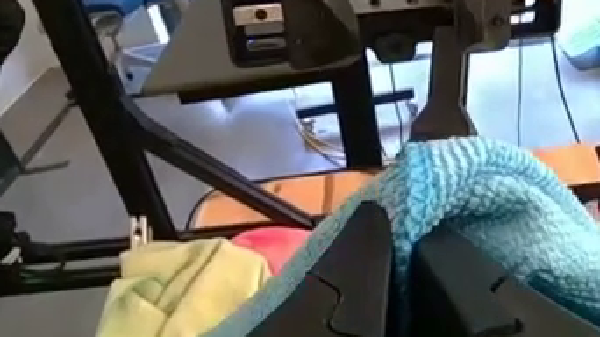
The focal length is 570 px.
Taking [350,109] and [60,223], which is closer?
[350,109]

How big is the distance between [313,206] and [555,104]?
1943 millimetres

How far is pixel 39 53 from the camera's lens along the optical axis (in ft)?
12.088

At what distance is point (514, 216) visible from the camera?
101 millimetres

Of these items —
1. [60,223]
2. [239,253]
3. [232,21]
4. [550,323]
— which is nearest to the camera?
[550,323]

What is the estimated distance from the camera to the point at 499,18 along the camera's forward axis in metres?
0.284

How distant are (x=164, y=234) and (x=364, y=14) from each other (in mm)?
494

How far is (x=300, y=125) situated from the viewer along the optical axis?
262.8 centimetres

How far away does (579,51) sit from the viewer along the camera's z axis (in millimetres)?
2613

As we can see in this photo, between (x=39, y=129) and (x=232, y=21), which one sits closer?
(x=232, y=21)

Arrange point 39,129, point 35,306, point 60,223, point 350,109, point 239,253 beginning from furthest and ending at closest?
point 39,129
point 60,223
point 35,306
point 350,109
point 239,253

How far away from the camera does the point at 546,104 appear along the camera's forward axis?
240.9 centimetres

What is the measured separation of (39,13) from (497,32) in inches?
17.48

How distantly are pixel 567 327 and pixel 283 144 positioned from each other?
8.268ft

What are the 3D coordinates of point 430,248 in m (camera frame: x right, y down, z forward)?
(0.019, 0.012, 0.083)

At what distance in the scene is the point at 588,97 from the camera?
238.5 centimetres

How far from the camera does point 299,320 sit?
64 mm

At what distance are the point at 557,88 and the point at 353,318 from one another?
8.921 ft

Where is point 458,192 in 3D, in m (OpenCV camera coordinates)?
(0.028, 0.004, 0.097)

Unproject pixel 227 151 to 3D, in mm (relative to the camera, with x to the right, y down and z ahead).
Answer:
(-325, -80, 2628)

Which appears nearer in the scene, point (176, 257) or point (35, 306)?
point (176, 257)

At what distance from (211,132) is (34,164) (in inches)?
36.13

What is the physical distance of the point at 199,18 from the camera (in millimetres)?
1417
